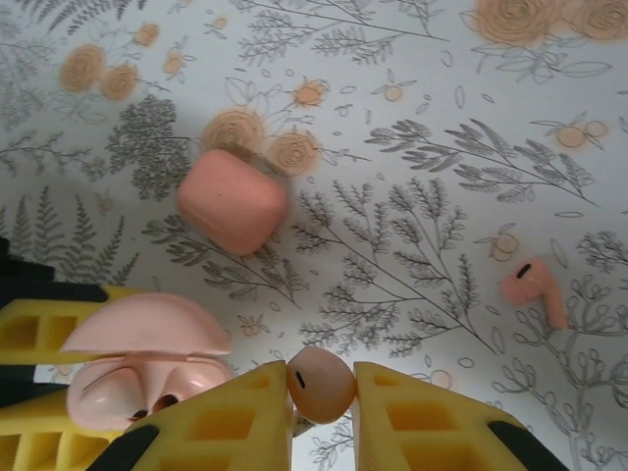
Query: As the camera sees it, on which side, right or left, is the pink pod near (226,196) free to be touched without a sideways swipe also catching the earbud near (321,382)? Return JSON.
Result: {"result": "left"}
Query: Sorting items by how far they are from the camera, closest first, does the earbud near (321,382) come after the pink pod near (226,196)? Return JSON.
Result: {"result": "no"}
Query: If you moved each item into the custom-cut foam slot meant for the other, which would drop in easily, the pink pod near (226,196) or the earbud near (321,382)? Return JSON.
Result: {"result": "the earbud"}
Query: Would recording the width of the pink pod near (226,196) in place of the width of the earbud near (321,382) overestimate or underestimate the true width of the earbud near (321,382)? Return JSON.
Result: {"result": "overestimate"}
Query: On a slide of this picture viewed from its printed side, which way from the pink pod near (226,196) is the earbud near (321,382), right or left? Return JSON.
Result: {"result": "right"}
Query: To make the pink pod near (226,196) as far from the camera as the earbud near (321,382), which way would the pink pod near (226,196) need to move, toward the camera or away from the camera? Return JSON.
Result: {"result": "toward the camera"}
